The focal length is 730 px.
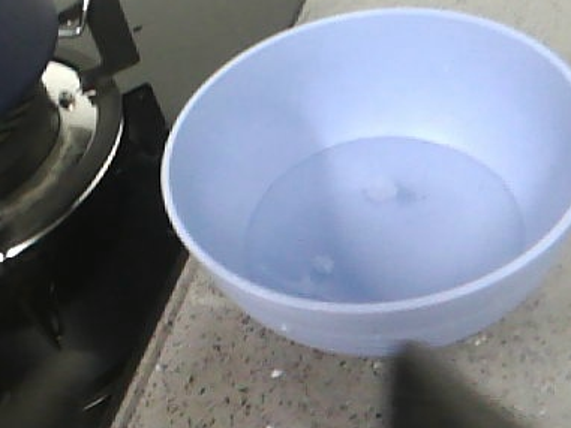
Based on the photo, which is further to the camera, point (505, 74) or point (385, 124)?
point (385, 124)

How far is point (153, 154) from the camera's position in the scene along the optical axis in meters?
0.375

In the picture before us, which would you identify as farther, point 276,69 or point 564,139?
point 276,69

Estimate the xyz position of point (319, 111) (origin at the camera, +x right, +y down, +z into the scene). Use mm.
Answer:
(15, -44, 314)

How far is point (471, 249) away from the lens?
293 millimetres

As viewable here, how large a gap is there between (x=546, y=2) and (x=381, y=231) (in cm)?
18.5

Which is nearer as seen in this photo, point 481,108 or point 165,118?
point 481,108

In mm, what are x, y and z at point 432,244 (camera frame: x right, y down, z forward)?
(59, 12, 299)

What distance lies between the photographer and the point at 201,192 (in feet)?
0.917

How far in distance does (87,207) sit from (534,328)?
0.208 meters

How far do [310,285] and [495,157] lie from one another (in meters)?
0.087

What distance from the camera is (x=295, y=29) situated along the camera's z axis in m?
0.304

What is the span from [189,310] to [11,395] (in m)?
0.079

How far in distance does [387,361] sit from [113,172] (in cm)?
17.2

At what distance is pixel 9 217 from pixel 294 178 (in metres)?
0.141

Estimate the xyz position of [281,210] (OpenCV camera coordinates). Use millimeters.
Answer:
(-2, -2, 308)

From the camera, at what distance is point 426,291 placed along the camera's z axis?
0.286m

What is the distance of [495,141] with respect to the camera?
28.9cm

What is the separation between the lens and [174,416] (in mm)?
278

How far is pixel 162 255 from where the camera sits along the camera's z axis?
33.0cm

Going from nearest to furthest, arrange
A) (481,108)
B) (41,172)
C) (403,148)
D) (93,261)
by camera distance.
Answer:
(481,108)
(403,148)
(93,261)
(41,172)

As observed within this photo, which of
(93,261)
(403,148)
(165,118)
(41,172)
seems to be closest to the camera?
(403,148)

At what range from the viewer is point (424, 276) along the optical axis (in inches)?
11.45
